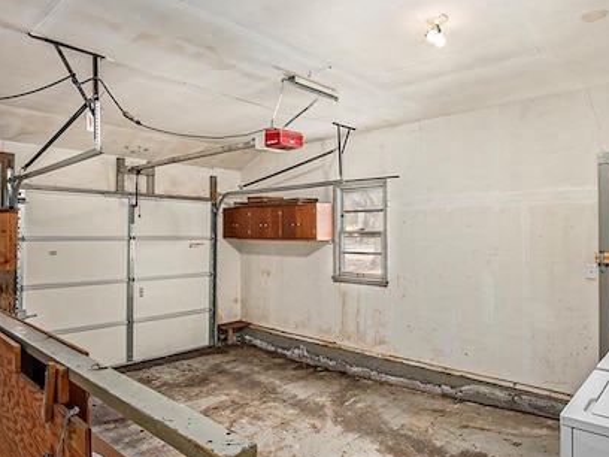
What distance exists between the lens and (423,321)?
4570mm

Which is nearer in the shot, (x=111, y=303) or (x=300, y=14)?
(x=300, y=14)

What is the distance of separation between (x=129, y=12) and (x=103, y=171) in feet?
12.1

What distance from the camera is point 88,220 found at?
5525 mm

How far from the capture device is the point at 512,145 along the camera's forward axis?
391cm

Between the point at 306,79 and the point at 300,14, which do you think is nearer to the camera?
the point at 300,14

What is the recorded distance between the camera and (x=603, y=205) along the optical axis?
11.0 feet

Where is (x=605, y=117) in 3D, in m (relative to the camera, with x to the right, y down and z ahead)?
(2.48, -0.92, 3.36)

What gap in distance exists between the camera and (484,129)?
409 cm

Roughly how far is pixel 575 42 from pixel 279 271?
4.62 meters

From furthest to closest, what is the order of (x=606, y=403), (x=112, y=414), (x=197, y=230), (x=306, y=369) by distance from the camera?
(x=197, y=230)
(x=306, y=369)
(x=112, y=414)
(x=606, y=403)

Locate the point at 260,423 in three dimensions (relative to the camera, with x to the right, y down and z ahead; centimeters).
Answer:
(-38, 174, 390)

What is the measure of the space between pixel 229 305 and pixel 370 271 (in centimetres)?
266

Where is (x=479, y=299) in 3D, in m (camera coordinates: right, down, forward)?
(1.74, 0.70, 4.14)

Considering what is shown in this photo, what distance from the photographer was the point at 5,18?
2502 millimetres

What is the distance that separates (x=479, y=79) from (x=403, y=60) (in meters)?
0.80

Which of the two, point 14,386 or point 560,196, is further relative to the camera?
point 560,196

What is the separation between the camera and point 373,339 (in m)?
5.04

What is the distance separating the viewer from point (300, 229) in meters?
5.53

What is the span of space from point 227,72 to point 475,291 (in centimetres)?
305

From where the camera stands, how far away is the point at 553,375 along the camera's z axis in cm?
367

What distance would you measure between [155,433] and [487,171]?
3.88 metres

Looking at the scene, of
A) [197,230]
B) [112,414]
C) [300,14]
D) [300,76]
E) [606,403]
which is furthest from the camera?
[197,230]
